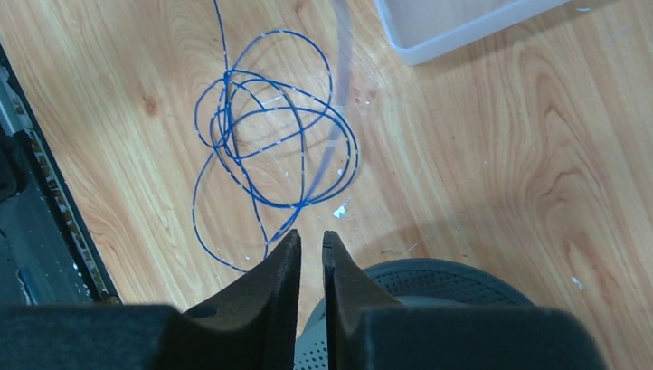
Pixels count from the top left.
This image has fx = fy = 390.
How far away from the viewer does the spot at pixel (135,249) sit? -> 13.3 inches
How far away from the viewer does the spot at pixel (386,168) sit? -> 10.5 inches
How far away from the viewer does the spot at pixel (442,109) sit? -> 9.9 inches
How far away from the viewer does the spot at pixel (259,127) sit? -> 11.4 inches
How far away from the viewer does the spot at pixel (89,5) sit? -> 12.3 inches
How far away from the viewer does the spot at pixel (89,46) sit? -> 12.5 inches
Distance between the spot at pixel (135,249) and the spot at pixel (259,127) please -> 6.3 inches
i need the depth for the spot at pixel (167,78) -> 11.9 inches
